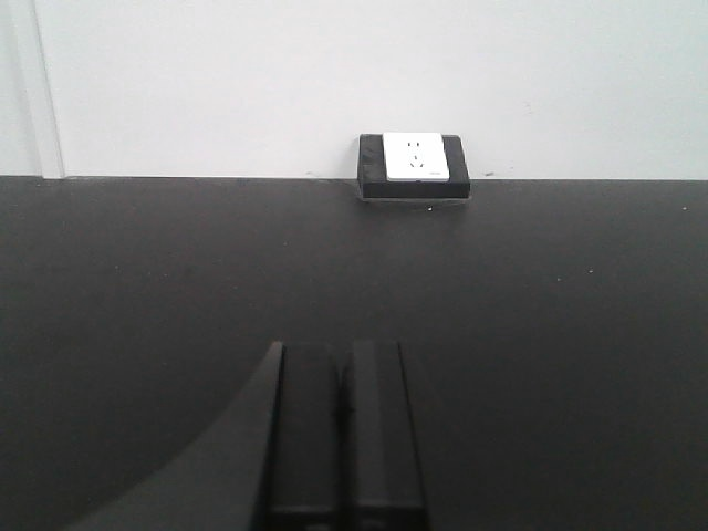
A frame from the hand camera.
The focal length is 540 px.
> How far does the camera sit from the spot at pixel (481,430)?
347mm
> How far does the camera sit from the spot at pixel (41,253)?
555mm
> How far does the camera sit from the spot at pixel (300,387)?
101mm
> How far does the camera sit from the spot at pixel (165,428)?
340mm
> How far does the camera sit from the spot at pixel (440,373)?
398mm
